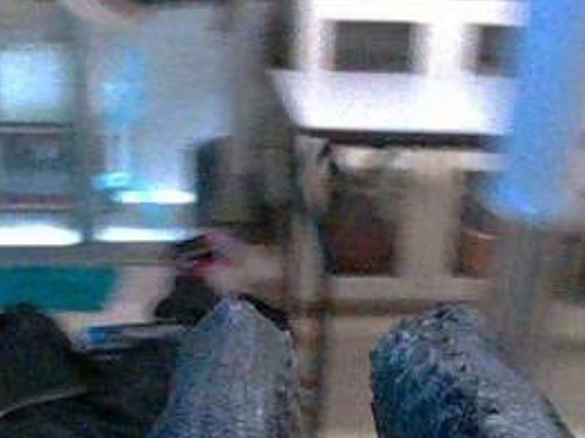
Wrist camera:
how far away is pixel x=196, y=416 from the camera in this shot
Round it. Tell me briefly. The depth of pixel x=196, y=416 is 0.07 meters.
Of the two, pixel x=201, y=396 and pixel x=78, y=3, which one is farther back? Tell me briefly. Seen from the camera, of pixel x=201, y=396 and pixel x=78, y=3 the further one is pixel x=78, y=3.
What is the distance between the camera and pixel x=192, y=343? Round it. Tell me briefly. The camera is separated from pixel x=192, y=343 by 0.10 meters.
